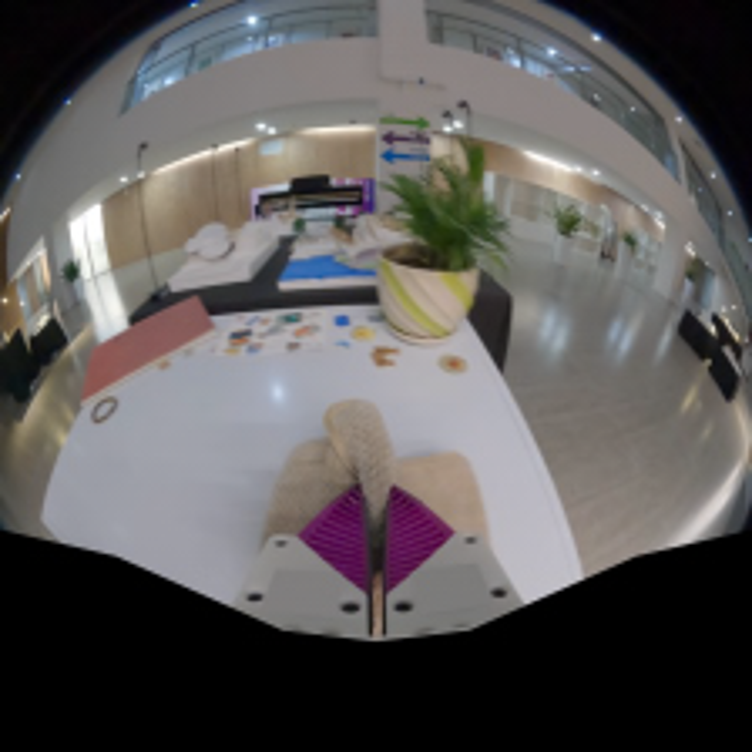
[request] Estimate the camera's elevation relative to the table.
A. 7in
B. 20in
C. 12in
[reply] C
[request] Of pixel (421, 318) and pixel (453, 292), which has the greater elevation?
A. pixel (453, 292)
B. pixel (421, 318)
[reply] A
